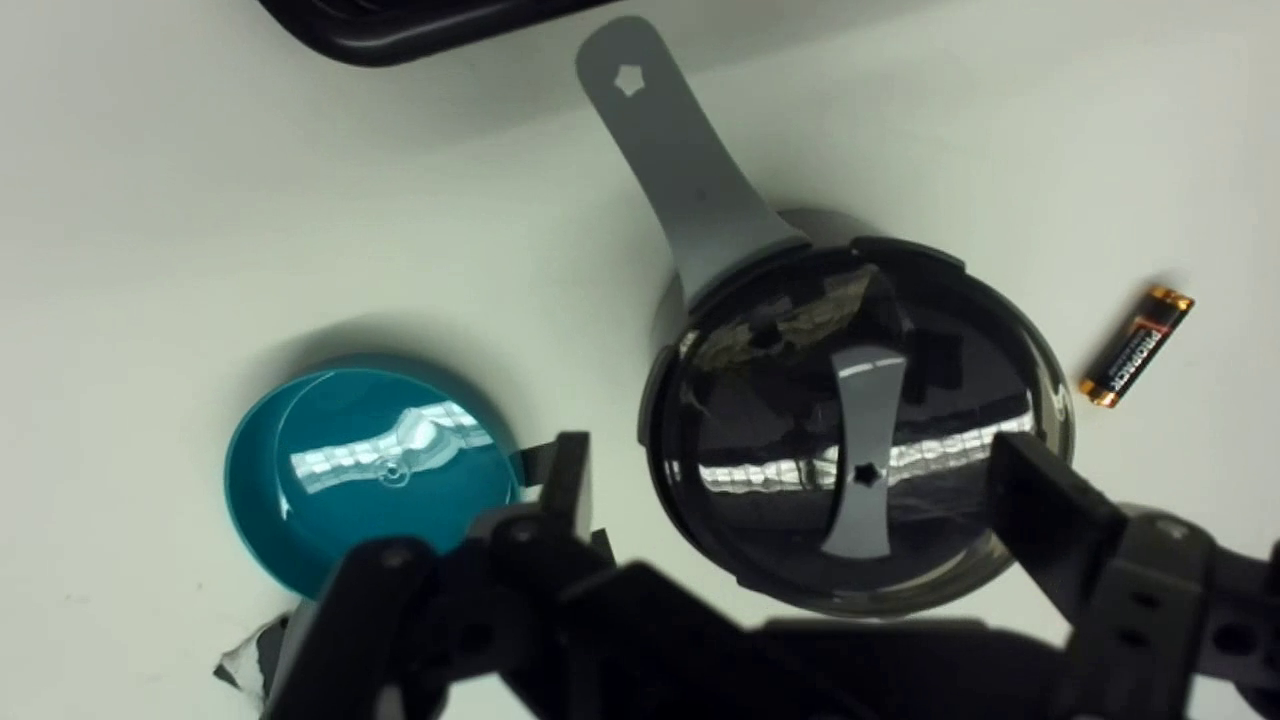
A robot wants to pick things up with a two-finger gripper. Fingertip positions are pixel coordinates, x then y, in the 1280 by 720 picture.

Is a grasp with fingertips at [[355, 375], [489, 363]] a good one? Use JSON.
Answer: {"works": false, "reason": "finger_hits_object"}

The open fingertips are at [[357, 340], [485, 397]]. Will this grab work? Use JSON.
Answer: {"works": false, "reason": "finger_hits_object"}

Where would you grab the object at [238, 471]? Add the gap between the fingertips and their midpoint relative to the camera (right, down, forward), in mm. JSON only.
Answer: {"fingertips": [[297, 336], [340, 407]], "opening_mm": 32, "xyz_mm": [-126, 4, 286]}

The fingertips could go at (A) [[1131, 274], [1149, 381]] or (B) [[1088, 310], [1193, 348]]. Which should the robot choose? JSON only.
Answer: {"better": "B", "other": "slips"}

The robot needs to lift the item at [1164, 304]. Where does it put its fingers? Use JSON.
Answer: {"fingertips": [[1093, 329], [1163, 361]]}

